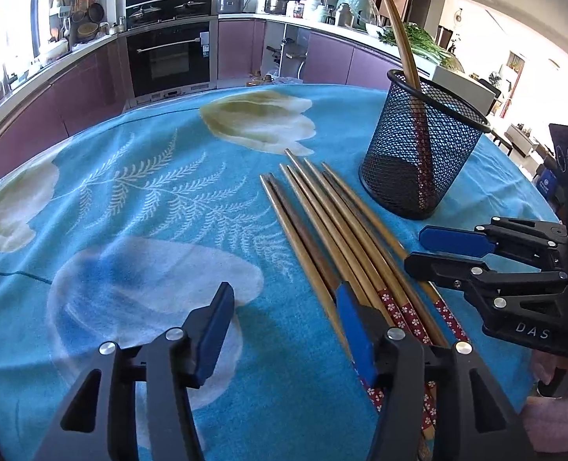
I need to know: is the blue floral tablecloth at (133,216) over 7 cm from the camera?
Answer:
yep
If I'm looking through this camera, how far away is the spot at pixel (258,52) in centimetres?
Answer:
174.7 cm
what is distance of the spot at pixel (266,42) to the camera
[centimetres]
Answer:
155.2 cm
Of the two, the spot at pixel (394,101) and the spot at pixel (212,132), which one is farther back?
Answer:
the spot at pixel (212,132)
